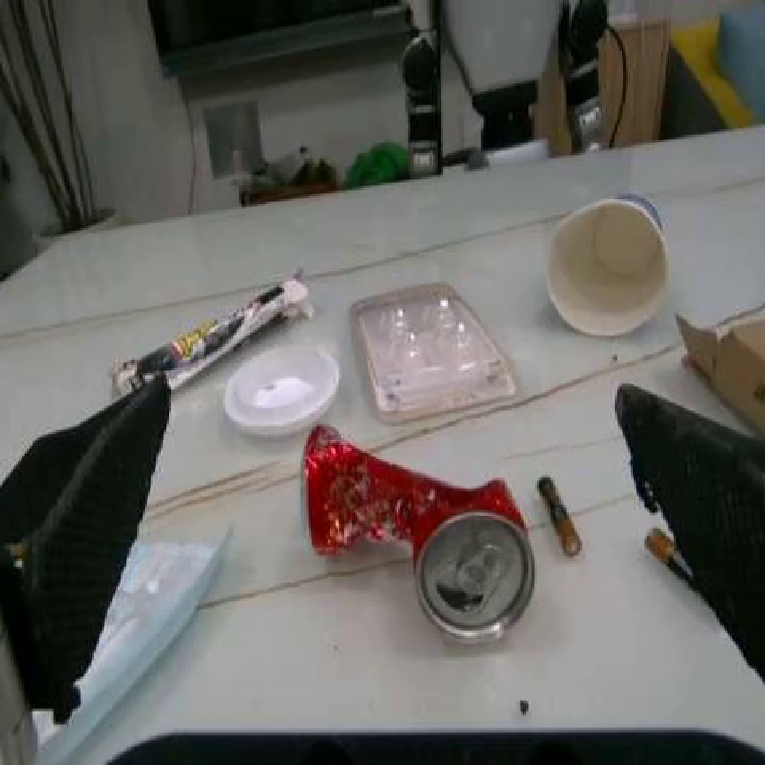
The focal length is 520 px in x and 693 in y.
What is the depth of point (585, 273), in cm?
44.3
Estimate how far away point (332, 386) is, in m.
0.405
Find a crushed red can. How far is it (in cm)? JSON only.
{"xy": [474, 561], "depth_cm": 23.8}
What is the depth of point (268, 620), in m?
0.277
